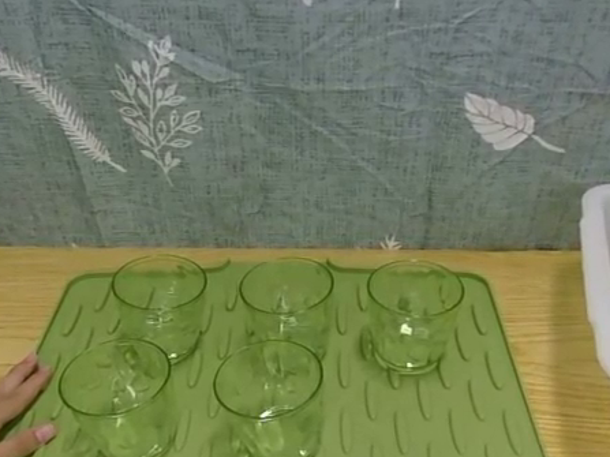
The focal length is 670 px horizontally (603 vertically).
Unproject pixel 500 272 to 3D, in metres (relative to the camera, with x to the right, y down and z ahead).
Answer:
(0.189, 0.048, 0.658)

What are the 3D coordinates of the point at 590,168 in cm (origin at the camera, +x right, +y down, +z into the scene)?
(26.3, -6.1, 62.9)

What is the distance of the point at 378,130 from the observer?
0.608 meters

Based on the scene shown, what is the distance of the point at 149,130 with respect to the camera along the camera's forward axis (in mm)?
612

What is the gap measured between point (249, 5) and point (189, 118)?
0.123m

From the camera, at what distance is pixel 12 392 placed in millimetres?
514

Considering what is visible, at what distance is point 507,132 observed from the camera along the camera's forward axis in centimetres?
60.7

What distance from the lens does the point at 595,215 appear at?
567 mm

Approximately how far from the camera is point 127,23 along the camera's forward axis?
54.9 cm

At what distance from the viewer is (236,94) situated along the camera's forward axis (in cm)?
59.0

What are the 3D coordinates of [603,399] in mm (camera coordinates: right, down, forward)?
(238, 152, 536)

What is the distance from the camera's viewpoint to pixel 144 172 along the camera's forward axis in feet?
2.112

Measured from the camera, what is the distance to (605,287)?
48.9cm

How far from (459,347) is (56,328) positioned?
1.158 feet
